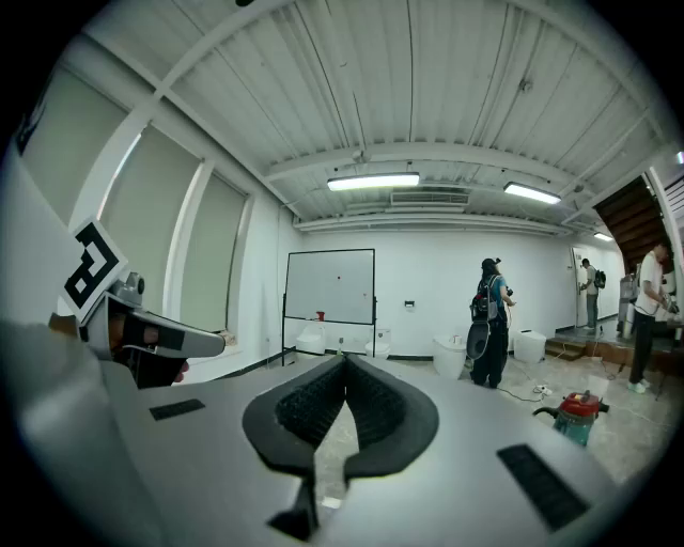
The distance separating the surface at (346, 240) and the surface at (210, 176) is roughly 2.63 meters.
The image puts the surface at (330, 287) at a depth of 2.03 meters.
The surface at (346, 240) has a depth from the camera of 3.39 meters.
Judging by eye, the surface at (210, 176) is 1.55 meters from the camera.
The z-distance from the camera to the surface at (455, 287) is 2.71 meters.
The z-distance from the camera to the surface at (399, 229) is 3.08 meters.
In the depth comparison of the surface at (485, 217) and the surface at (476, 357), the closer one is the surface at (476, 357).
